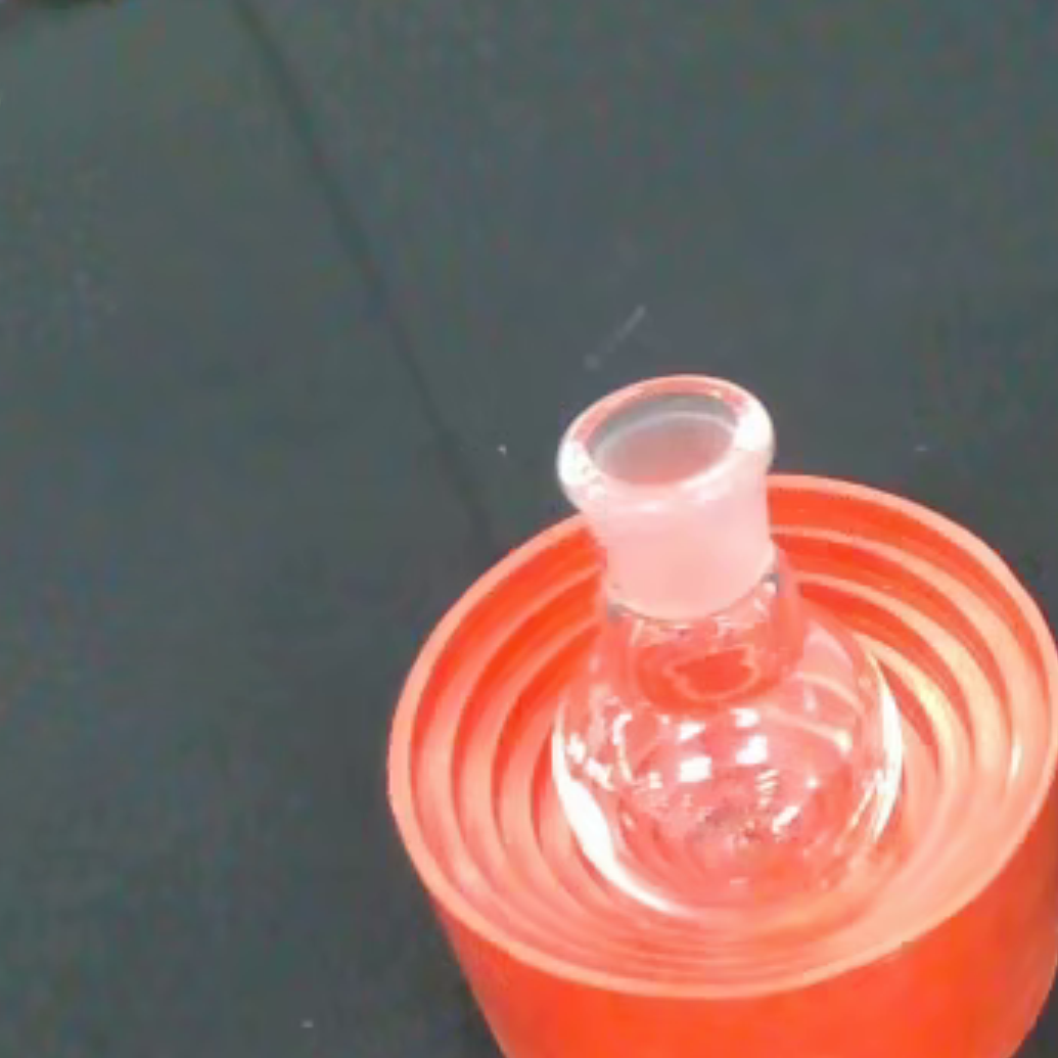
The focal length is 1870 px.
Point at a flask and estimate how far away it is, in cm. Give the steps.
Position in the image: (722, 728)
Edge pixels: (726, 384), (726, 906)
Span in pixels = 906 - 384 = 522 px
Physical span ≈ 7.1 cm
Depth = focal length · physical span / span in pixels = 1870 · 7.1 / 522 = 25.4 cm
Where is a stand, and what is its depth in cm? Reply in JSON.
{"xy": [752, 992], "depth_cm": 23.3}
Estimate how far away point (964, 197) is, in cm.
39.2
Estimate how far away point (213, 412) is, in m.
0.396
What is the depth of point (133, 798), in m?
0.337
